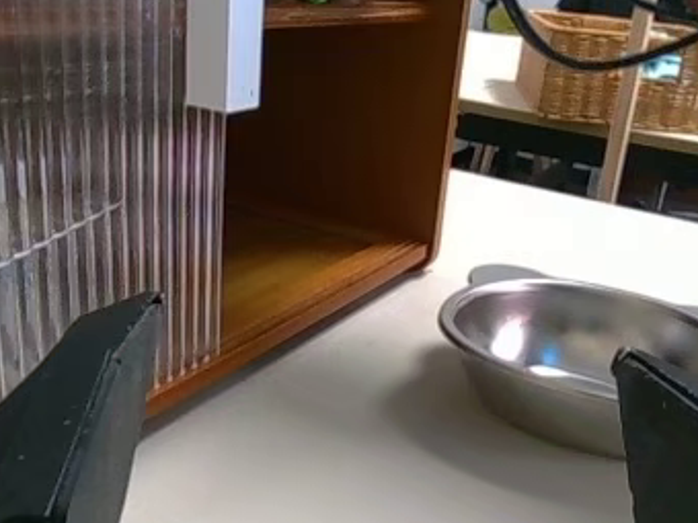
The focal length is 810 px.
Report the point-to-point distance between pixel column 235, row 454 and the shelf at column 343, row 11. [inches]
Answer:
roughly 8.1 inches
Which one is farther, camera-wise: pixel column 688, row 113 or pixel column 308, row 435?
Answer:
The more distant is pixel column 688, row 113.
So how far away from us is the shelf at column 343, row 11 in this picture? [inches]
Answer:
I'd estimate 15.0 inches.
